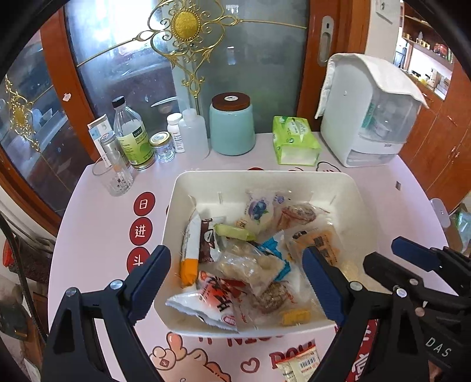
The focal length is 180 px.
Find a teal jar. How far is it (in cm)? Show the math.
Position in the image: (232, 126)
Edge pixels: (209, 126), (254, 122)
Apparent size = √((254 − 209)² + (126 − 122)²) = 45 px
Real size ≈ 10.2 cm
Depth = focal length × real size / apparent size = 180 × 10.2 / 45 = 40.8 cm
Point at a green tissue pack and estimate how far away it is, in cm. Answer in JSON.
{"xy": [294, 141], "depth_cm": 37.3}
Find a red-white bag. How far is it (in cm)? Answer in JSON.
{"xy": [212, 306], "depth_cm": 18.8}
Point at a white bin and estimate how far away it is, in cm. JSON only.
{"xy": [265, 182], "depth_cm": 30.8}
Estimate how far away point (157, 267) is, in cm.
9.0
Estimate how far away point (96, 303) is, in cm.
5.2
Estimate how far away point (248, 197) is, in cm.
33.5
